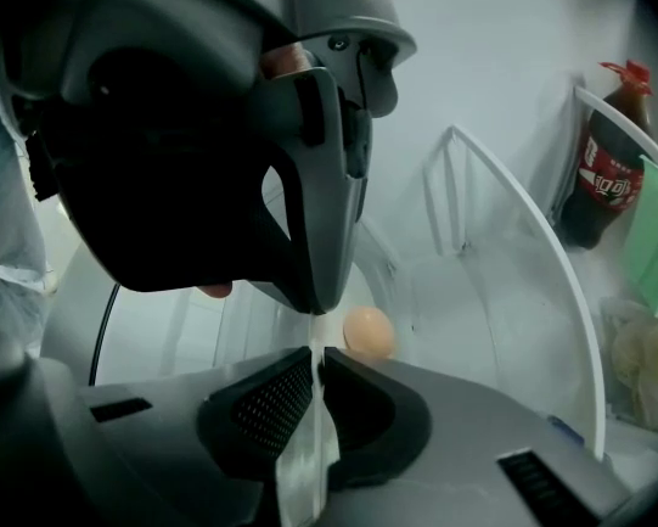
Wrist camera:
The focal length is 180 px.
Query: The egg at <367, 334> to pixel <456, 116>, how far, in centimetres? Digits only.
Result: 23.6
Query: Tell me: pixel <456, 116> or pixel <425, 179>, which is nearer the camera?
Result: pixel <456, 116>
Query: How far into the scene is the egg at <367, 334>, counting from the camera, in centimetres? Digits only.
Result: 15.0
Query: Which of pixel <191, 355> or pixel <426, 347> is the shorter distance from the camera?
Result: pixel <191, 355>
